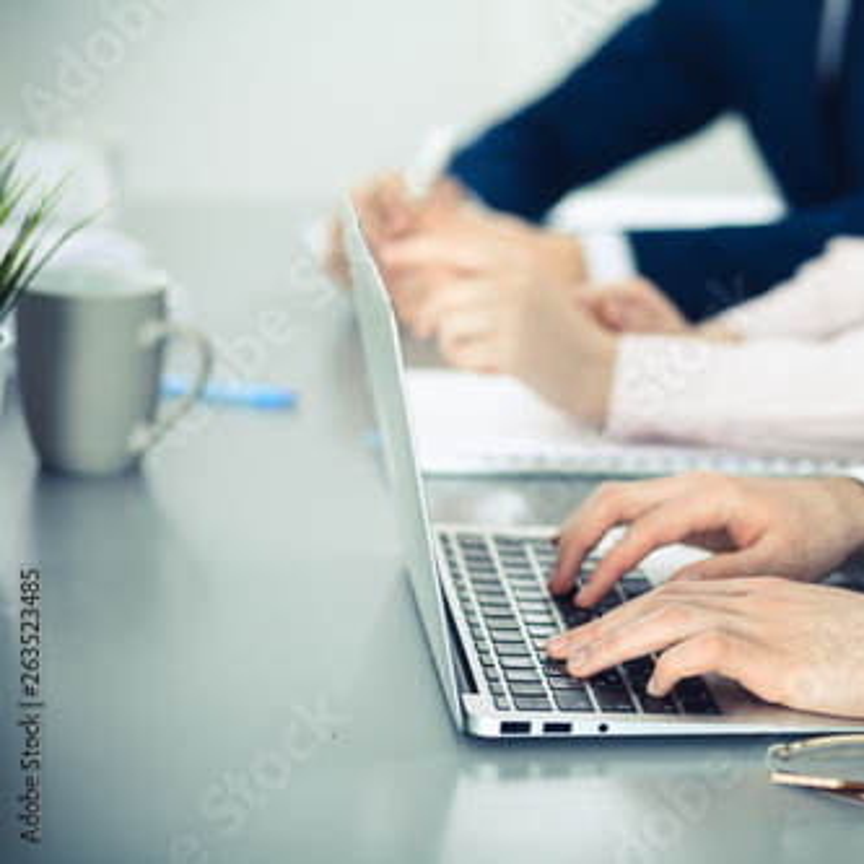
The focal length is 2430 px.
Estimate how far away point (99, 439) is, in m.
1.275
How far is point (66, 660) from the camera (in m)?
1.063
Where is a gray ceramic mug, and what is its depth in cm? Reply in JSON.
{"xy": [97, 367], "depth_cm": 127.2}
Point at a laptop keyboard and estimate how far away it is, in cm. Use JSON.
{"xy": [538, 618], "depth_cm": 112.3}
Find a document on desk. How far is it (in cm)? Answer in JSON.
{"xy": [551, 437], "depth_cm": 141.5}
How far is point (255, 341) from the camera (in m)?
1.567
